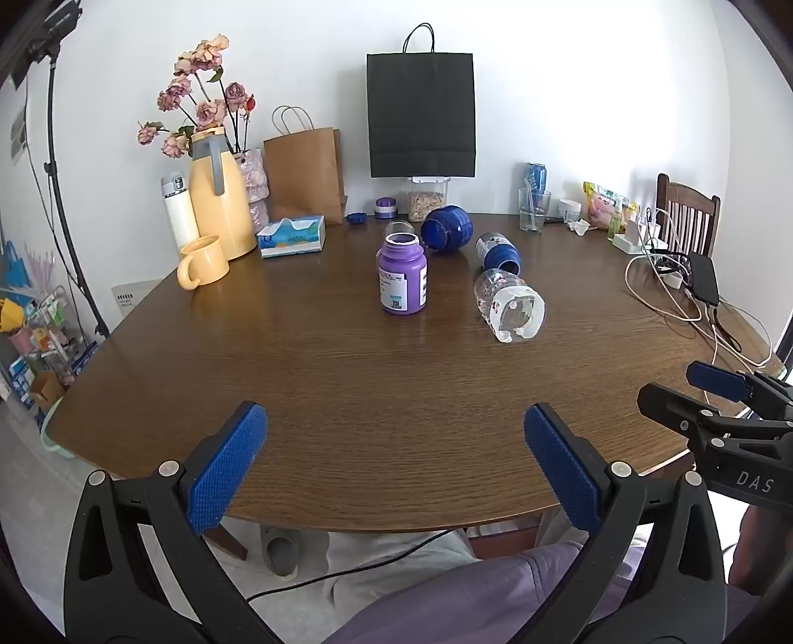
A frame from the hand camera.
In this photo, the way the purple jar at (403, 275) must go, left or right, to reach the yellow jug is left.
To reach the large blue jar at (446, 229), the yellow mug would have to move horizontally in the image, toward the right.
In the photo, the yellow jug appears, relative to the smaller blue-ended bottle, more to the left.
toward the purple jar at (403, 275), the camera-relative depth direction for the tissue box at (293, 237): closer
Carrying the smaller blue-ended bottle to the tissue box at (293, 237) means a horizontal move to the left in the frame.
